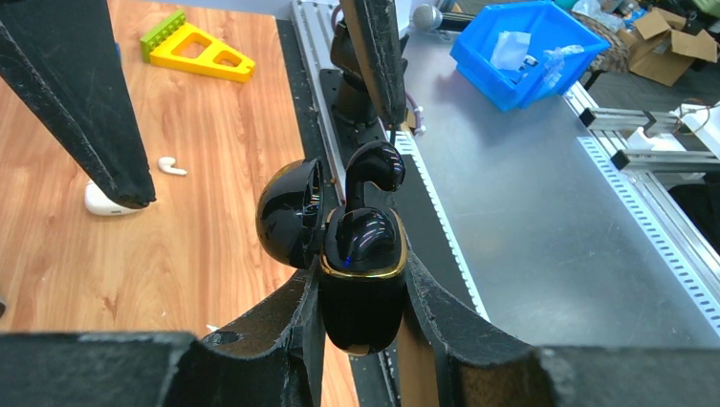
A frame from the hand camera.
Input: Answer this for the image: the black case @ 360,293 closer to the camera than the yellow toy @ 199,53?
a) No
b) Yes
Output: b
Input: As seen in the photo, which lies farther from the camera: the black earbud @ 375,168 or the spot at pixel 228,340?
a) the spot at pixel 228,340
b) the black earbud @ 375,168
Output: b
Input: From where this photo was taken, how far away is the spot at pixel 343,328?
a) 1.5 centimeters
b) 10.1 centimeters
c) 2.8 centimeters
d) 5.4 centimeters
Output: b
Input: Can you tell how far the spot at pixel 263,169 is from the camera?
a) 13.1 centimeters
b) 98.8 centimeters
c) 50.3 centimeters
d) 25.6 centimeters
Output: c
